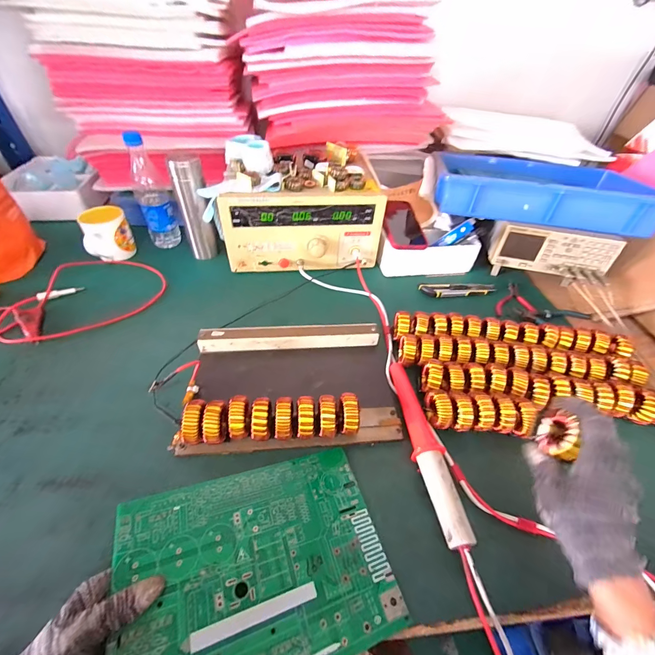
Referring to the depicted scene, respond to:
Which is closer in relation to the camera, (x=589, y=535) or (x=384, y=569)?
(x=589, y=535)

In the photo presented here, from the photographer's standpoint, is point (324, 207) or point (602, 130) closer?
point (324, 207)

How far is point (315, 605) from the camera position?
291 millimetres

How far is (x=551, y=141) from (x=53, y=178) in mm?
1259

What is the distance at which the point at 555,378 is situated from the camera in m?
0.461

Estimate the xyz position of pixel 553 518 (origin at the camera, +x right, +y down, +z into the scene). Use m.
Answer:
(0.200, 0.169, 0.279)

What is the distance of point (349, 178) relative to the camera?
0.604 meters

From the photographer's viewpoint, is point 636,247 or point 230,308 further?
point 636,247

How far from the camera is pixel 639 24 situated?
3.105 ft

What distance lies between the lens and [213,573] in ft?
0.956

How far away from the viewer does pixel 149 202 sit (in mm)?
663

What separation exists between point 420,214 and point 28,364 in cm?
79.2

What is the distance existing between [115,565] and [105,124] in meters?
0.838

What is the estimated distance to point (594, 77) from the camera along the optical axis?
1070 millimetres

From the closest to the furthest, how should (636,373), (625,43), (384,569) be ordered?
(384,569) < (636,373) < (625,43)

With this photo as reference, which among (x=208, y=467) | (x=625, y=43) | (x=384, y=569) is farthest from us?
(x=625, y=43)

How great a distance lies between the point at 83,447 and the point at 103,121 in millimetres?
700

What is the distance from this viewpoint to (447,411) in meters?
0.416

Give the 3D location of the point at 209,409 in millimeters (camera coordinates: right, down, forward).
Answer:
(-142, 98, 376)

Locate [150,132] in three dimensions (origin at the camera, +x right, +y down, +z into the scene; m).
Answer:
(-0.401, -0.440, 0.703)

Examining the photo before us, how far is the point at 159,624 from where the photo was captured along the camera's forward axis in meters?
0.258

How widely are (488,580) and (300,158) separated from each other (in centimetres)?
77.4

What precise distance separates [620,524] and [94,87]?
3.500ft
